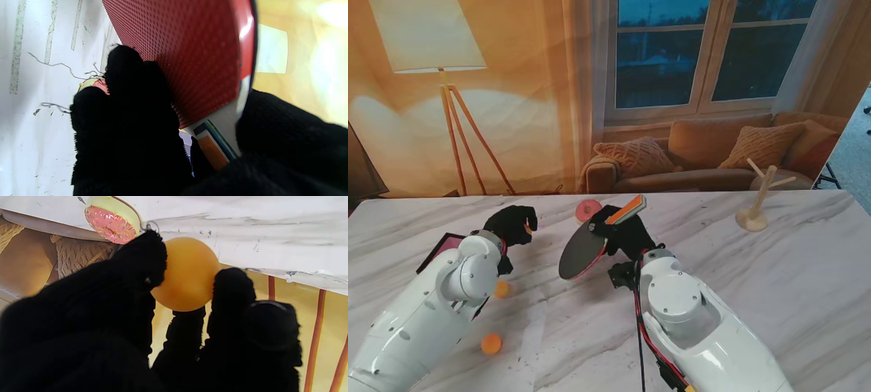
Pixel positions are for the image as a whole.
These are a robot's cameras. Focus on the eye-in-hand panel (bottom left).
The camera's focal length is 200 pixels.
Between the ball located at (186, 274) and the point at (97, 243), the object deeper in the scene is the point at (97, 243).
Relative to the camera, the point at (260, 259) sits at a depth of three hundred fourteen millimetres.
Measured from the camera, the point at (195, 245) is one hundred eighteen millimetres away.
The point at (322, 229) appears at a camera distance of two hundred ten millimetres.
